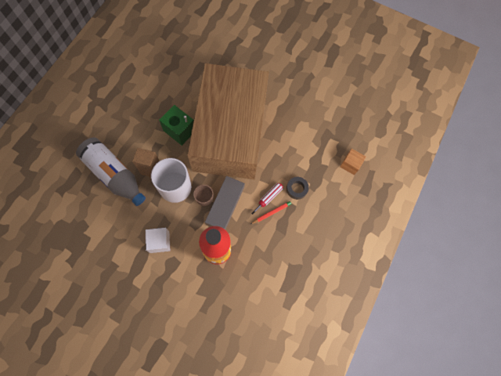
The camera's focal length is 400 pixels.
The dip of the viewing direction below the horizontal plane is 72°.
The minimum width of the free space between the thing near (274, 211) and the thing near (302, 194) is 1.1 cm.
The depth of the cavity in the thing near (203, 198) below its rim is 2.8 cm.
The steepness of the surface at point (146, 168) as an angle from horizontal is 90°.
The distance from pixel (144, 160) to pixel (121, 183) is 7.9 cm.
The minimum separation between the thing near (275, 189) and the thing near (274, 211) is 1.4 cm.
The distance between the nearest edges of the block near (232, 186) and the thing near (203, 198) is 0.8 cm.
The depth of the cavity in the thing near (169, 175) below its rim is 8.9 cm.
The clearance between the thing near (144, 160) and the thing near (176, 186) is 0.9 cm.
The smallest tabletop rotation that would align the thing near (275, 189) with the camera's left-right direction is 46°.
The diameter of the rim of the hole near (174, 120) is 2.8 cm.
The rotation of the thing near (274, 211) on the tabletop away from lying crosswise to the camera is 29°.
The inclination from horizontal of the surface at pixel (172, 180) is 0°.
